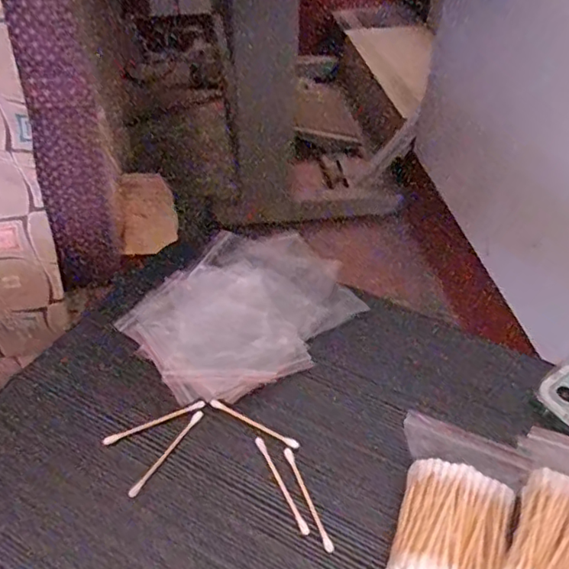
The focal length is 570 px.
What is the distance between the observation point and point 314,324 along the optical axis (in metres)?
0.446

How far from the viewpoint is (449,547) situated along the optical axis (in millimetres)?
303

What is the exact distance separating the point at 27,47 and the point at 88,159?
110mm

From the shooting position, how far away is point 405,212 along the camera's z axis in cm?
126.9

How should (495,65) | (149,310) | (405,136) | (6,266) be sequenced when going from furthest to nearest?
1. (405,136)
2. (495,65)
3. (6,266)
4. (149,310)

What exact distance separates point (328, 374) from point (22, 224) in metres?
0.316

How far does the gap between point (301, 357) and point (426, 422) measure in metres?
0.105

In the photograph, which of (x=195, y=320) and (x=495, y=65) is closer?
(x=195, y=320)

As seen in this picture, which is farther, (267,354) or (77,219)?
(77,219)

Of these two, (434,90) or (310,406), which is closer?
(310,406)

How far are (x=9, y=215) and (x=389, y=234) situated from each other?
2.871ft

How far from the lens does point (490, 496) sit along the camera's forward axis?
12.71 inches

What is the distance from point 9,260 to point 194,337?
0.765 ft

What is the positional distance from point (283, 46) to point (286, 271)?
53.5 centimetres

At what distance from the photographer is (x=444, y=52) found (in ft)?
3.617

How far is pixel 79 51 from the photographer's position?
1.521 ft

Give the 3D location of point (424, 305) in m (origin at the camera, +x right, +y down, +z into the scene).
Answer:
(0.274, 0.040, 1.108)

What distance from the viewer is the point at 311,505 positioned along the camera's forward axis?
35.0 centimetres

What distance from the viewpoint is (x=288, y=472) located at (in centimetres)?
36.5

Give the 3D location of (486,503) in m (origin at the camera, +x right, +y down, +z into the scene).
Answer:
(0.115, 0.124, 0.320)

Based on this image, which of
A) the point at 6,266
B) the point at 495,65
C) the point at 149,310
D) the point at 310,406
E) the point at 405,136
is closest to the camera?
the point at 310,406

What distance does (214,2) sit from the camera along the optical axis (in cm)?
73.8

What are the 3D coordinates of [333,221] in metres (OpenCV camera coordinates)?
(0.112, -0.143, 1.299)
